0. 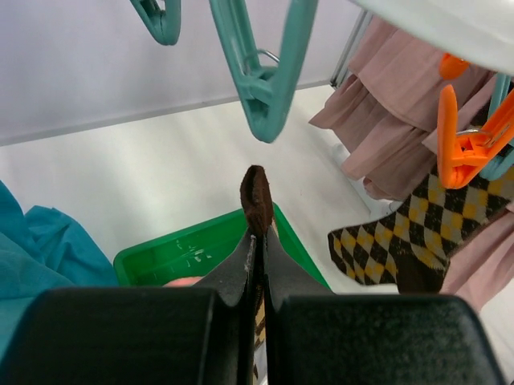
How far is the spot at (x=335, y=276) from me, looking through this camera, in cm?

51.4 cm.

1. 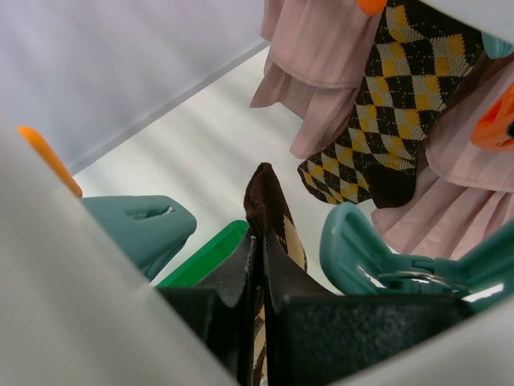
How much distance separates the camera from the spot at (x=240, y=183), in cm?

55.0 cm.

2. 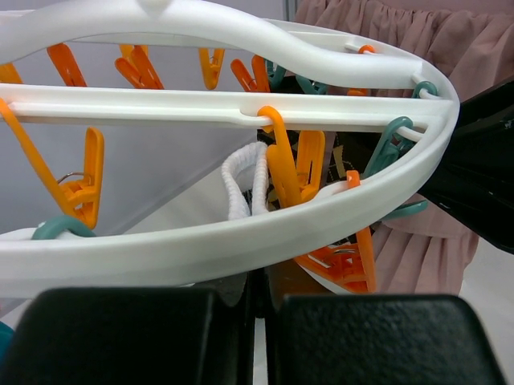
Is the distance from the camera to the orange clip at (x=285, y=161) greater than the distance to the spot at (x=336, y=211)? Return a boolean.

True

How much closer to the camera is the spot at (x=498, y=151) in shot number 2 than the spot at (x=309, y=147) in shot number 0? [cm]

54.3 cm.

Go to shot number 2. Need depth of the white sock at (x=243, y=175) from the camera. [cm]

14.1 cm.

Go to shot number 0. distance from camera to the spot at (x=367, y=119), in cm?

43.8 cm.

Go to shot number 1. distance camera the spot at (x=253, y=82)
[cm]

66.2 cm.

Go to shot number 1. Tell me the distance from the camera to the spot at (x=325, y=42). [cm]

25.3 cm.

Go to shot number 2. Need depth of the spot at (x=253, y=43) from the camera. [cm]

18.6 cm.

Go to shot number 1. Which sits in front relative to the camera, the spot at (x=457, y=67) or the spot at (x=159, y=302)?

The spot at (x=159, y=302).

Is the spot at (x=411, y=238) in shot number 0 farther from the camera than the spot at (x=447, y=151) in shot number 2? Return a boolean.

True

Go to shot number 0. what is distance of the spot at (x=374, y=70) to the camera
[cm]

36.6 cm.

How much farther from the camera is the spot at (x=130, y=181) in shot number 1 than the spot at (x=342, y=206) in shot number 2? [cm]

46.0 cm.

